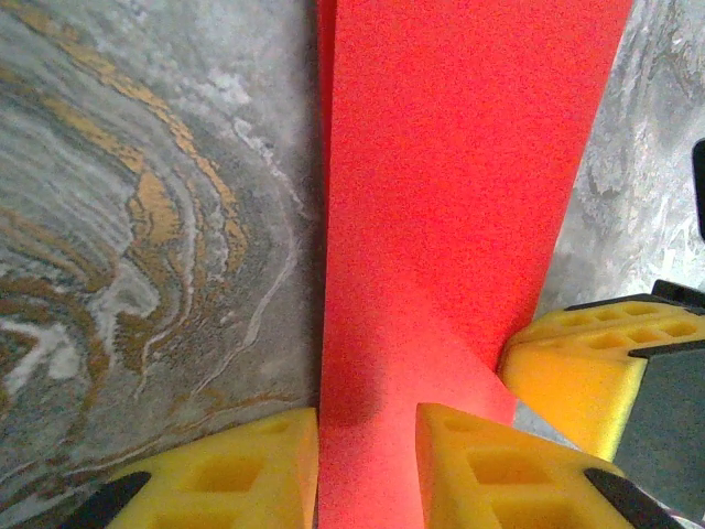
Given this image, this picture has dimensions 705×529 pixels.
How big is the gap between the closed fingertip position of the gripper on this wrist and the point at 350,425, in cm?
1.0

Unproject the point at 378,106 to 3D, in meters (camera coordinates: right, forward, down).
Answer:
(0.004, 0.076, -0.028)

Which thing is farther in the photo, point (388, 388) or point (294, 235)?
point (388, 388)

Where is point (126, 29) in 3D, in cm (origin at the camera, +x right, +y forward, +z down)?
(-2.7, 5.0, -2.8)

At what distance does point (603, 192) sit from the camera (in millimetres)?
169

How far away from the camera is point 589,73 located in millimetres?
119

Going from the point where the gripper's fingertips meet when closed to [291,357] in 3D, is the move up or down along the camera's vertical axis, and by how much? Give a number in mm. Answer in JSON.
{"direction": "up", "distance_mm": 17}

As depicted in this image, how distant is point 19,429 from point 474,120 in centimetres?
9.5

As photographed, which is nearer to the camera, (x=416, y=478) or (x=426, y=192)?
(x=426, y=192)

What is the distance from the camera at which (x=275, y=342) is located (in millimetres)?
80

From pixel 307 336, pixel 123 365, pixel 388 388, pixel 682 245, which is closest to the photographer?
pixel 123 365

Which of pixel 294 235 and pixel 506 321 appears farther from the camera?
pixel 506 321

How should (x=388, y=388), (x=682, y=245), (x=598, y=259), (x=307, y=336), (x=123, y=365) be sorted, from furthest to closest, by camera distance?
(x=682, y=245), (x=598, y=259), (x=388, y=388), (x=307, y=336), (x=123, y=365)

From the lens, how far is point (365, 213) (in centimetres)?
8.3

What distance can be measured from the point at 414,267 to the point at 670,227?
242mm

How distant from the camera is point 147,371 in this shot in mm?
64

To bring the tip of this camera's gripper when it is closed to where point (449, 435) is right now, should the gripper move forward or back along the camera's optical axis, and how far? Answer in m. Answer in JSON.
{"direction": "back", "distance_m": 0.019}

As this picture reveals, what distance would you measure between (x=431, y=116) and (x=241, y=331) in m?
0.055

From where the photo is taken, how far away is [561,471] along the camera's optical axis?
6.3 cm

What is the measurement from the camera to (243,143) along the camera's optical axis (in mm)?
64

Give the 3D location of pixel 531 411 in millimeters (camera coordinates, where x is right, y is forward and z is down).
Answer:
(76, 188, 64)

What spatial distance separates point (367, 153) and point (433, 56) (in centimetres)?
2.3

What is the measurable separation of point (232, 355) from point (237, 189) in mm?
29

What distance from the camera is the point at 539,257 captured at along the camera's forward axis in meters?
0.139

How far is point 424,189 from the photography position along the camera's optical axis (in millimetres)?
91

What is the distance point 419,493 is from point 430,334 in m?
0.060

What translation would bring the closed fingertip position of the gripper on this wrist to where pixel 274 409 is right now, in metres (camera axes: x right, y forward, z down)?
(-0.018, -0.008, -0.007)
